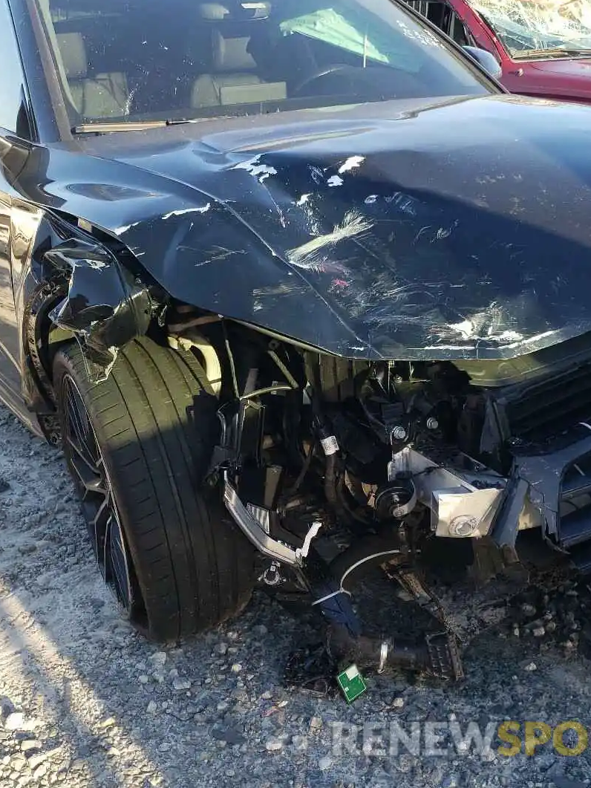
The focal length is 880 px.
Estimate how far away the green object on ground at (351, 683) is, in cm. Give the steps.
Edge pixels: (343, 670), (359, 696)
Actual span ≈ 7.5 cm
Apparent span = √((359 - 343)² + (696 - 670)²) = 31 px
Depth = focal length · actual span / apparent span = 880 · 7.5 / 31 = 212.9 cm
